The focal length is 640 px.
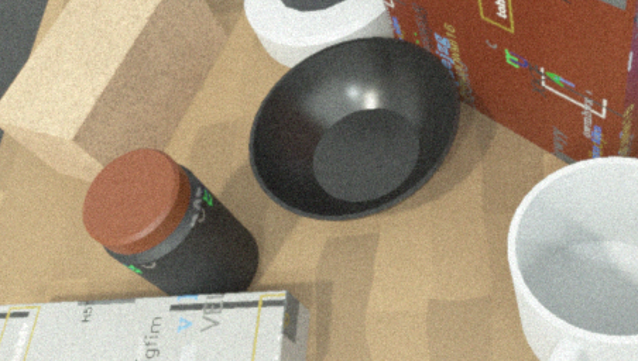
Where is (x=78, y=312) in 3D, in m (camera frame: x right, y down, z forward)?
(-0.146, 0.080, 0.390)

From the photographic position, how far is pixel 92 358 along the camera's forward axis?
14.54 inches

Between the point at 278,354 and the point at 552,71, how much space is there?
0.653 ft

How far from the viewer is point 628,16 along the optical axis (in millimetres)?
248

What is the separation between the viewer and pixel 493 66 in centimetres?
35.6

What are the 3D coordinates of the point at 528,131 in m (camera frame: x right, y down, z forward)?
(0.125, -0.029, 0.380)

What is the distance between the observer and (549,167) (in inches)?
14.80

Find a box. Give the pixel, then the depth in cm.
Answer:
(113, 68), 43.7 cm

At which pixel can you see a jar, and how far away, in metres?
(168, 226), 0.327 metres

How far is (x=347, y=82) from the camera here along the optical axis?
439 mm

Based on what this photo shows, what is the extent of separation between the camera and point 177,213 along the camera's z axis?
0.328 m

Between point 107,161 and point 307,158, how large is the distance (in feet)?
0.448

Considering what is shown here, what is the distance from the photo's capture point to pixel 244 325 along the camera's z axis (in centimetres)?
34.7

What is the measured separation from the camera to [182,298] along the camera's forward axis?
37.0 centimetres

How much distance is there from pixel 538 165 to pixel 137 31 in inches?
10.94
